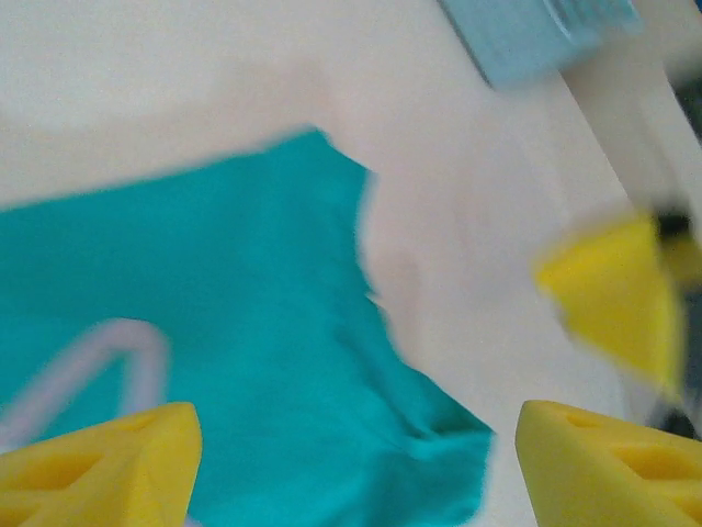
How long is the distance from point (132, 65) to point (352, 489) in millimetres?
262

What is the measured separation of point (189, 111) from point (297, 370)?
6.39 inches

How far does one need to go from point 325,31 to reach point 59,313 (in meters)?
0.271

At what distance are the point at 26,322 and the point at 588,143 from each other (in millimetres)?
557

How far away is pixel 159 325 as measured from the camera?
7.56 inches

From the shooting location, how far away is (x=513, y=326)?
344mm

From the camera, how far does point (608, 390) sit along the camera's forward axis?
1.266 ft

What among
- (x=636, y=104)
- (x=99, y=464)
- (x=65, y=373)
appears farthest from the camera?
(x=636, y=104)

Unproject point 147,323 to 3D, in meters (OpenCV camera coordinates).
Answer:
(-0.091, 0.027, 0.191)

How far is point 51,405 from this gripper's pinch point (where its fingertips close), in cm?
13.3

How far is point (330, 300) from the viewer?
0.238m

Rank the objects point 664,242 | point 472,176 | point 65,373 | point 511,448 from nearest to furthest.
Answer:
point 65,373 < point 664,242 < point 511,448 < point 472,176

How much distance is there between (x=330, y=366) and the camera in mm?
229

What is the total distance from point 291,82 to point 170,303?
0.588 ft

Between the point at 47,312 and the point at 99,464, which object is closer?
the point at 99,464

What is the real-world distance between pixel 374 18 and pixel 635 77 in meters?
0.352

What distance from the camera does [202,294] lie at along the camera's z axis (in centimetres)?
21.0

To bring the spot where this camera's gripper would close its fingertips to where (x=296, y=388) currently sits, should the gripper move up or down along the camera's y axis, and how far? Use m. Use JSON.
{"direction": "down", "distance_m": 0.029}

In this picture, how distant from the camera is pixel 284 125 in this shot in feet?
0.936

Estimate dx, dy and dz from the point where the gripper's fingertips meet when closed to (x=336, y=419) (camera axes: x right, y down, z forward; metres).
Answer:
(-0.010, 0.049, 0.136)

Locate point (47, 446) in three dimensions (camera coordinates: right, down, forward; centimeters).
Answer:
(-5.1, 3.1, 7.2)

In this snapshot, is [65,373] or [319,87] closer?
[65,373]

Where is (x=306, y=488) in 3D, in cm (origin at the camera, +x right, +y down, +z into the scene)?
(-2.2, 11.0, 21.1)

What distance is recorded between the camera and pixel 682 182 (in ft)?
1.706

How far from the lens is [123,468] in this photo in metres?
0.066

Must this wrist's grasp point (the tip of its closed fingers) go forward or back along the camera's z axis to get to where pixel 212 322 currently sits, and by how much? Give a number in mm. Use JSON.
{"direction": "forward", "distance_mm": 112}
